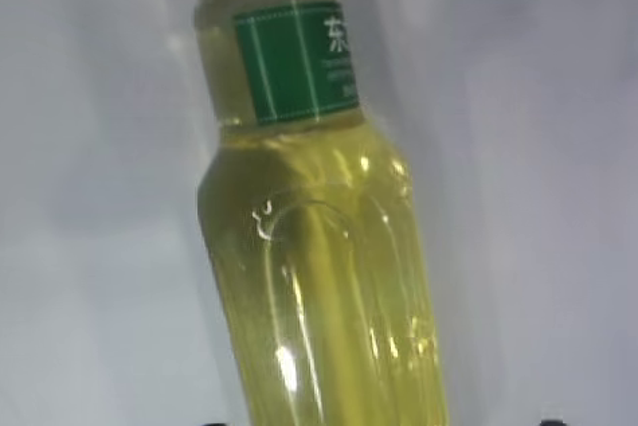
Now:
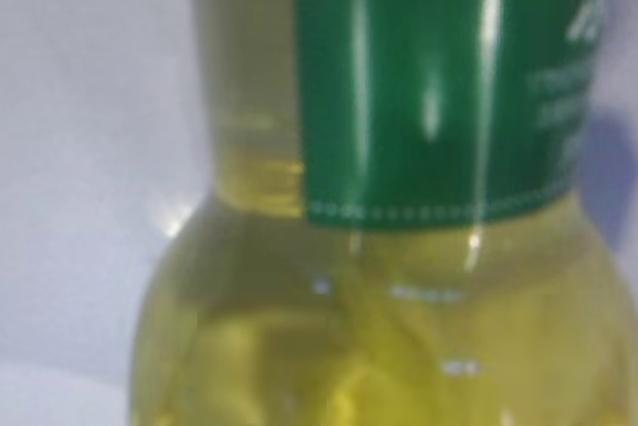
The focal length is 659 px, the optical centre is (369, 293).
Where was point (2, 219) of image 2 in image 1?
[113, 211]
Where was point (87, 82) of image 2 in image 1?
[158, 134]
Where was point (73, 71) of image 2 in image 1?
[151, 129]
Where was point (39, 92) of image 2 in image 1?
[135, 141]
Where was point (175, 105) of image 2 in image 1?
[200, 142]
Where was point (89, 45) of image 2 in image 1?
[159, 116]
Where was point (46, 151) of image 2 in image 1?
[137, 171]
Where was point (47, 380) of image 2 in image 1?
[133, 311]
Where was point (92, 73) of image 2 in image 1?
[160, 129]
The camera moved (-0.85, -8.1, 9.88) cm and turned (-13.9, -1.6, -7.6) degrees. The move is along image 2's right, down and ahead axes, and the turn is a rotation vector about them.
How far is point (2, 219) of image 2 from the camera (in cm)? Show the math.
Same point in image 1: (113, 211)
Lens distortion: small
With the camera's turn undone = (113, 211) rotated by (13.9, 1.6, 7.6) degrees = (142, 7)
Parallax in y = 7 - 219 = -212 px
Pixels from centre = 7 - 293 = -286 px
Depth = (focal length * move down - pixels from centre * move ahead) / parallax = (659 * (-8.1) - (-286) * 9.88) / (-212) = (-5337.9 - (-2825.68)) / (-212) = -2512.22 / (-212) = 11.9 cm
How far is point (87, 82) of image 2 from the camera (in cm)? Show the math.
Same point in image 1: (158, 134)
Lens distortion: small
With the camera's turn undone = (158, 134) rotated by (13.9, 1.6, 7.6) degrees = (194, -76)
Parallax in y = -76 - 82 = -158 px
Pixels from centre = -76 - 293 = -369 px
Depth = (focal length * move down - pixels from centre * move ahead) / parallax = (659 * (-8.1) - (-369) * 9.88) / (-158) = (-5337.9 - (-3645.72)) / (-158) = -1692.18 / (-158) = 10.7 cm
